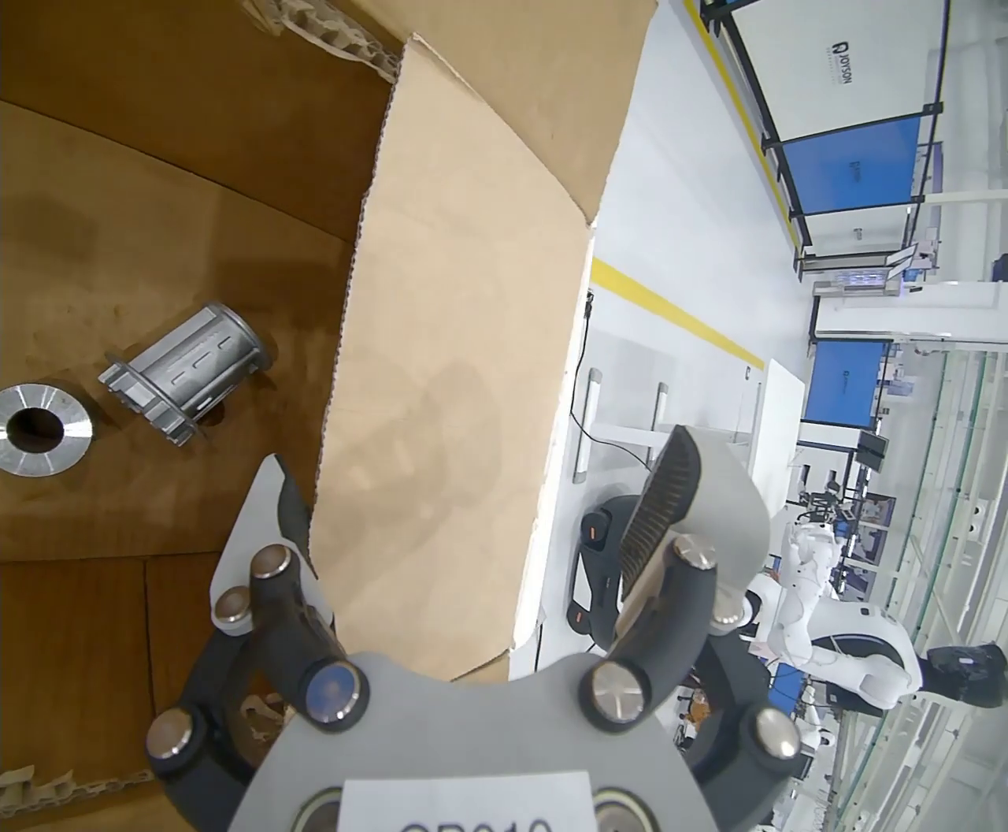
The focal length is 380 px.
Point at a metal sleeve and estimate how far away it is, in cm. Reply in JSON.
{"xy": [190, 370], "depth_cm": 18.8}
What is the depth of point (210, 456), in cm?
23.5
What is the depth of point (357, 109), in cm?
14.0
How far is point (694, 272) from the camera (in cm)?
204.7
